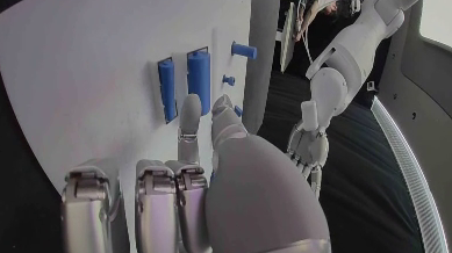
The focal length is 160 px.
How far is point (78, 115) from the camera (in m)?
0.089
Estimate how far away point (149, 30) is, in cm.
12.1
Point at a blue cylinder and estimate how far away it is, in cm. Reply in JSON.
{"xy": [199, 78], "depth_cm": 16.3}
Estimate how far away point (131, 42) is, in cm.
11.1
